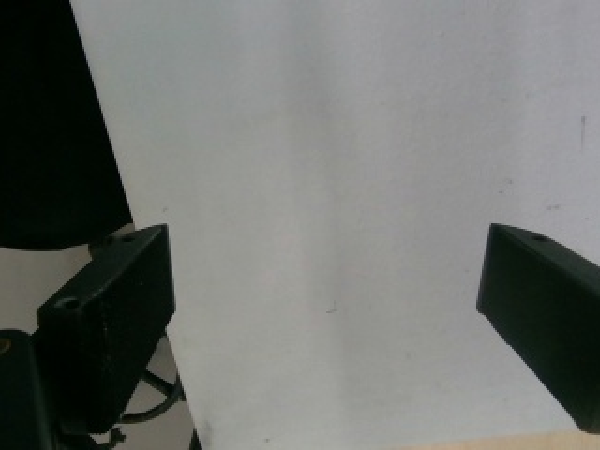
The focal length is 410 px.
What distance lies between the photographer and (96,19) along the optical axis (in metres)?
0.196

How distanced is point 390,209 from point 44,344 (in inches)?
7.09

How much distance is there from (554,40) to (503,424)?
8.54 inches

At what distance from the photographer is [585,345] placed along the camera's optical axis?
0.072 m

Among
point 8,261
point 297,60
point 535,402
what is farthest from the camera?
point 8,261

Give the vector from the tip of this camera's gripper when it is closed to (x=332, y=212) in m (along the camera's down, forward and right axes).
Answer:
(-0.013, 0.106, 0.012)

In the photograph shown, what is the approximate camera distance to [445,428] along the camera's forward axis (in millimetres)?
253

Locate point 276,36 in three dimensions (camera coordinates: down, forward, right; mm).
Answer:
(-91, 196, -11)

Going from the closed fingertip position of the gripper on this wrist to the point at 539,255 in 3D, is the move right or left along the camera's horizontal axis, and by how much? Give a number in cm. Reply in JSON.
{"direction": "right", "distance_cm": 4.3}

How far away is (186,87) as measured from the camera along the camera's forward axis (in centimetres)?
20.3

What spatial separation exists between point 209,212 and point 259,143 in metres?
0.047

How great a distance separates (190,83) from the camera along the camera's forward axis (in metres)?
0.203

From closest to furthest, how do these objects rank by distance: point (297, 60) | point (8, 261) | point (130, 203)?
point (297, 60) → point (130, 203) → point (8, 261)

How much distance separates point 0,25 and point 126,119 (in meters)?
0.164

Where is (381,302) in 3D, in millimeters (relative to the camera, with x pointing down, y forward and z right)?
(44, 232, 46)

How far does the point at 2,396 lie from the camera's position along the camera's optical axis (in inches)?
2.02

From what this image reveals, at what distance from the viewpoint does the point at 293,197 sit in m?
0.217

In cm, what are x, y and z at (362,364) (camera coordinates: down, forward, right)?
(8.3, 24.3, 3.7)

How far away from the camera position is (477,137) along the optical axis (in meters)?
0.207

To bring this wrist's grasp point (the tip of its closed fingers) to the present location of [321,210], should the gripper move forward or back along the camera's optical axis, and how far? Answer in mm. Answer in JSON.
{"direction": "forward", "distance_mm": 106}

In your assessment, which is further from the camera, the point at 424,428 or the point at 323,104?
the point at 424,428

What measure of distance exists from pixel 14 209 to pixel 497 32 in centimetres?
35.4

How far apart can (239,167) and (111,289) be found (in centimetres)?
14.9

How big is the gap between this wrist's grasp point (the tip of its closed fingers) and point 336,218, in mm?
108

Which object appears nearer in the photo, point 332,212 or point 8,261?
point 332,212

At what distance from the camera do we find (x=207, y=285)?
9.13 inches
